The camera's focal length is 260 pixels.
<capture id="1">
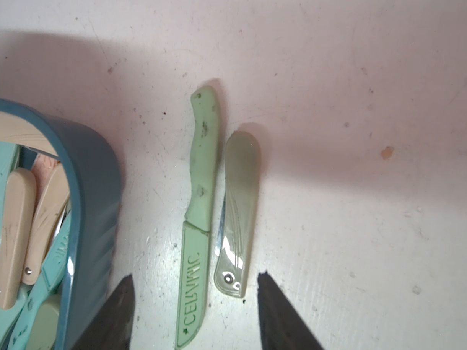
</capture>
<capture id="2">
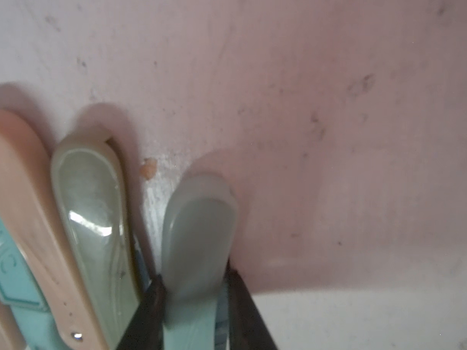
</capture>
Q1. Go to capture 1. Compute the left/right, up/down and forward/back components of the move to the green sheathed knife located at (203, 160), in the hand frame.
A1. Right 0 inches / up 0 inches / forward 3 inches

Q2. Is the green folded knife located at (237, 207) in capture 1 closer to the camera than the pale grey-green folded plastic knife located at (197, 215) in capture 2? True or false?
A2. False

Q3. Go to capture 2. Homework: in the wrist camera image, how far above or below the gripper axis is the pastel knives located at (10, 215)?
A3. Up 1 inch

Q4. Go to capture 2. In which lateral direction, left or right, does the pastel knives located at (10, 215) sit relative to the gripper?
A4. Left

